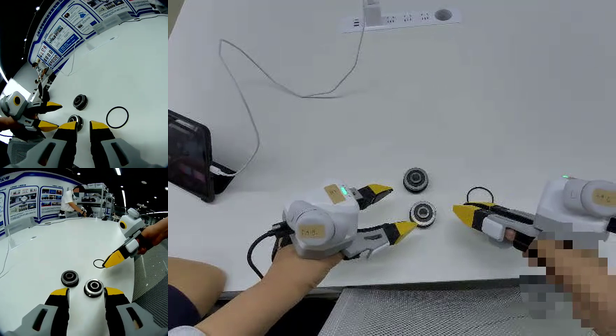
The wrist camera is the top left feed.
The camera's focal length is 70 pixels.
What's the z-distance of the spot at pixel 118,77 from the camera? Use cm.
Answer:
17.6
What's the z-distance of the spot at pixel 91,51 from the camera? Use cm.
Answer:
49.3
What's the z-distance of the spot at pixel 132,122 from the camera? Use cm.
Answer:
8.9
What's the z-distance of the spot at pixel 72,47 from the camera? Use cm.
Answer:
236.8
